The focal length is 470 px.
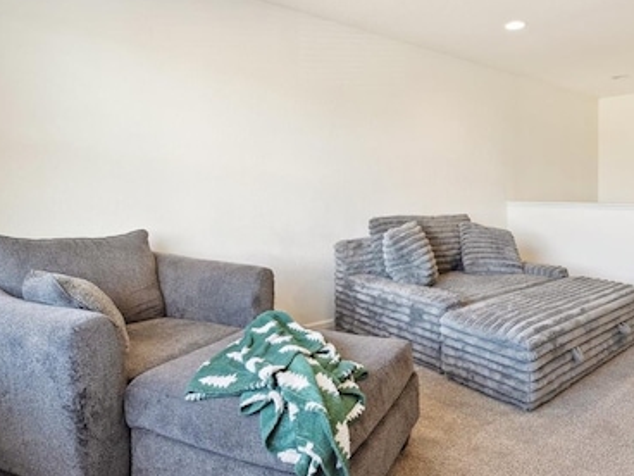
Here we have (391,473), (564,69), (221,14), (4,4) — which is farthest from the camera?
(564,69)

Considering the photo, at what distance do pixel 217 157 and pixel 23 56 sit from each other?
3.38 ft

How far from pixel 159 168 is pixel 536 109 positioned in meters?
3.87

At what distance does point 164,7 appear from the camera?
104 inches

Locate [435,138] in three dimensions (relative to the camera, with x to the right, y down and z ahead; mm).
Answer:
(1033, -863, 3916)

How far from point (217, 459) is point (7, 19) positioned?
7.12 ft

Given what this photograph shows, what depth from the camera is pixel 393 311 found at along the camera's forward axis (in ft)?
9.20

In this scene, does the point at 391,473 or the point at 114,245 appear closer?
the point at 391,473

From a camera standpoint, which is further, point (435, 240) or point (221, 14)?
point (435, 240)

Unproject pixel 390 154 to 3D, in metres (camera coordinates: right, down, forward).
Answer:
(0.60, -0.67, 3.65)

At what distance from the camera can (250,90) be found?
296cm

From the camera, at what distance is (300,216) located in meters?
3.24

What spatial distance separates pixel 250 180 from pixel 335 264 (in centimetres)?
85

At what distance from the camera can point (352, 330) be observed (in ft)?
10.2

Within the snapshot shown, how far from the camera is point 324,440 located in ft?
4.14

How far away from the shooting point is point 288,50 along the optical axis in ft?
10.1

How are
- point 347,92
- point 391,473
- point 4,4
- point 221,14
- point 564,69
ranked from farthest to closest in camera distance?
point 564,69 > point 347,92 > point 221,14 > point 4,4 > point 391,473

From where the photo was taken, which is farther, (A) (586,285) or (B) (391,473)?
(A) (586,285)

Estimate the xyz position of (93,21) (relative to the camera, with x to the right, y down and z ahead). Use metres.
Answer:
(-1.11, -1.11, 2.47)

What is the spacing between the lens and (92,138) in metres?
2.52

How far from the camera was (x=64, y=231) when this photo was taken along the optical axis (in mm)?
2490

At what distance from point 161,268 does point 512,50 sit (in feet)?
10.5

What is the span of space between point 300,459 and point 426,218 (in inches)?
97.8
